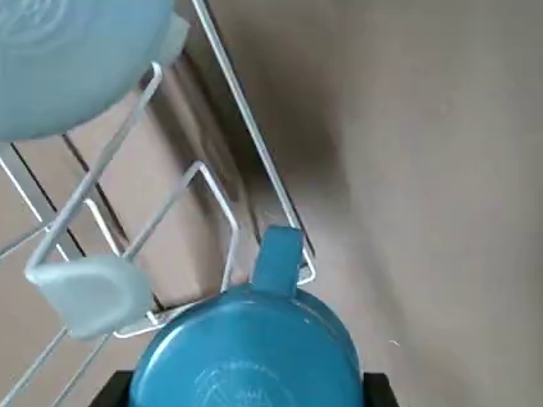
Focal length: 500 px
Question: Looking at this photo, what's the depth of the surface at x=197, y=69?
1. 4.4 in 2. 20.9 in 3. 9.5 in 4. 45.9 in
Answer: 3.

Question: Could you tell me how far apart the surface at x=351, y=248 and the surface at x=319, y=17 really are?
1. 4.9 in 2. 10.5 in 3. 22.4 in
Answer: 1.

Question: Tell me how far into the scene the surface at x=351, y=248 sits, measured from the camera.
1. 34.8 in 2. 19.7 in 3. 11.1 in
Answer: 3.

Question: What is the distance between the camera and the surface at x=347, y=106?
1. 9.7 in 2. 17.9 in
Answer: 1.

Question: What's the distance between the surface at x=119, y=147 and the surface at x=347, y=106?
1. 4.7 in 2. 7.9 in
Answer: 1.

